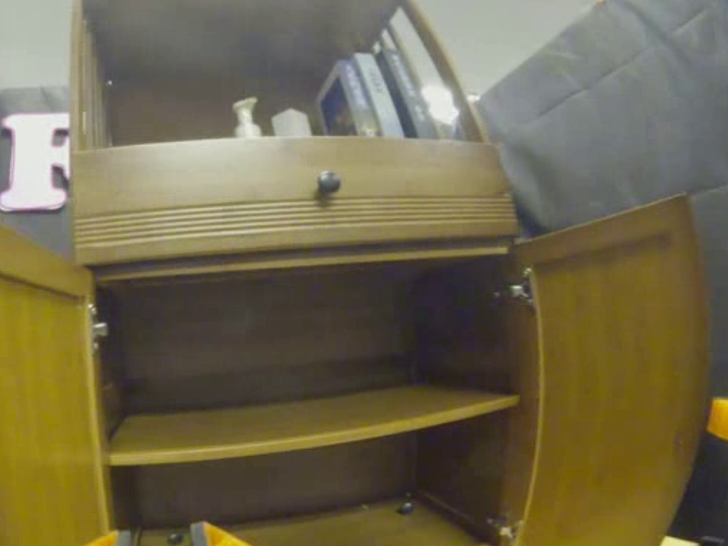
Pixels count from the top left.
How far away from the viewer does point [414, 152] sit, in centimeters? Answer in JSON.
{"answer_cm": 62.7}

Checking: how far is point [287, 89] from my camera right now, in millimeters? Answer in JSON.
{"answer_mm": 966}

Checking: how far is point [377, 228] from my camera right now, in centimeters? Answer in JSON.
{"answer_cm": 56.6}

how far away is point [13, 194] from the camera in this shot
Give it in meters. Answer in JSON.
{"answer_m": 0.891}

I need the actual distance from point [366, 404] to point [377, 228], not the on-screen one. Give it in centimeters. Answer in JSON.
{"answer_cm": 31.3}

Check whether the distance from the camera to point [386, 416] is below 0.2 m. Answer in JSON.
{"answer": false}

